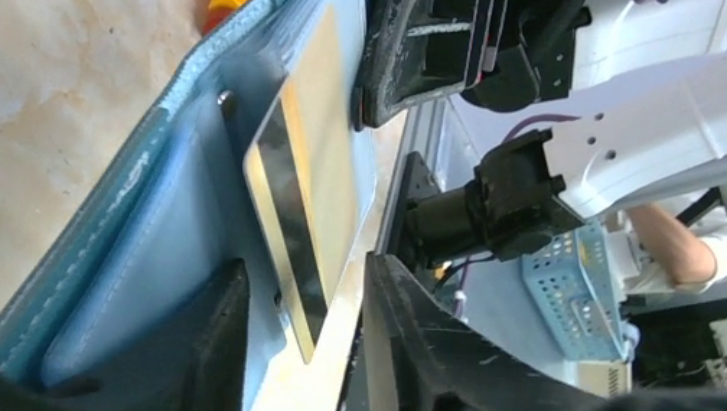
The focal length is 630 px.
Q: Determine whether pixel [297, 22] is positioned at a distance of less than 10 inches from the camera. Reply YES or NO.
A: YES
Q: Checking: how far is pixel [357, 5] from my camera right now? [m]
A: 0.166 meters
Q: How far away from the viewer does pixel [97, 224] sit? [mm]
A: 94 millimeters
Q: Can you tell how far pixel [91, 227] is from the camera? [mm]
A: 93 millimeters
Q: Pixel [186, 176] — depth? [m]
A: 0.110 meters
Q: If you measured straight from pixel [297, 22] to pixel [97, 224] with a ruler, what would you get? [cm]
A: 6.1 centimeters
